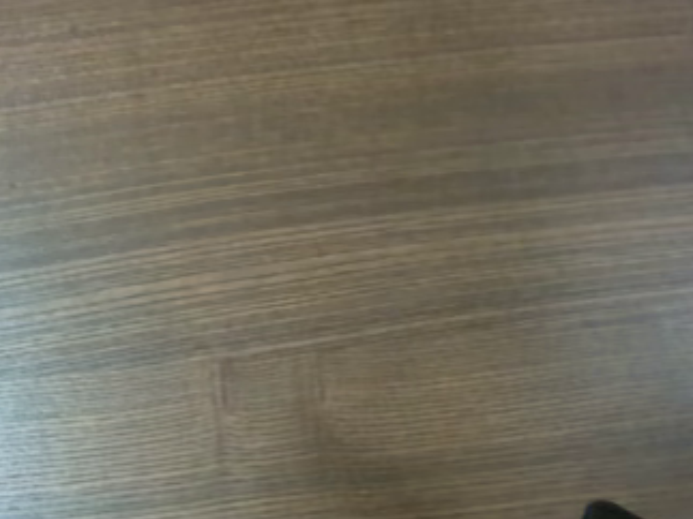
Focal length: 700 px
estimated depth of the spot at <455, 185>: 28.5 cm.
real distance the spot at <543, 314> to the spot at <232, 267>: 12.0 cm.
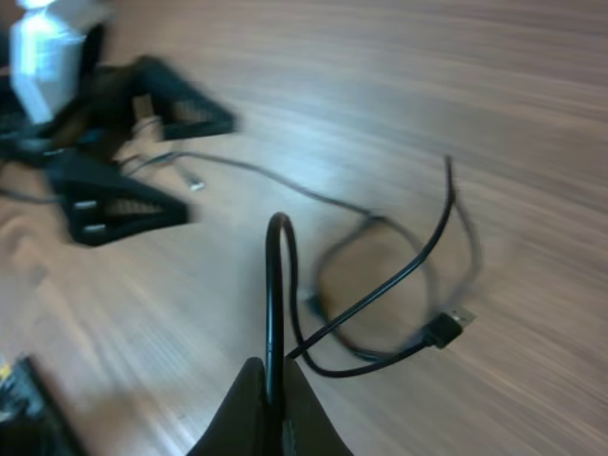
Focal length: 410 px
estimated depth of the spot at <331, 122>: 44.8 cm.
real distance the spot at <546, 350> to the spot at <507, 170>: 14.4 cm.
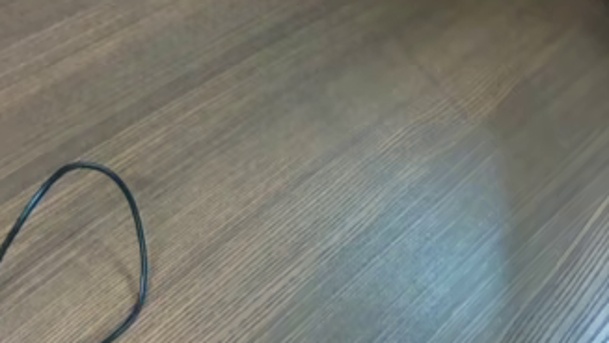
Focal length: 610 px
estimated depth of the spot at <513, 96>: 52.4 cm.
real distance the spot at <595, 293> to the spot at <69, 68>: 41.1 cm.
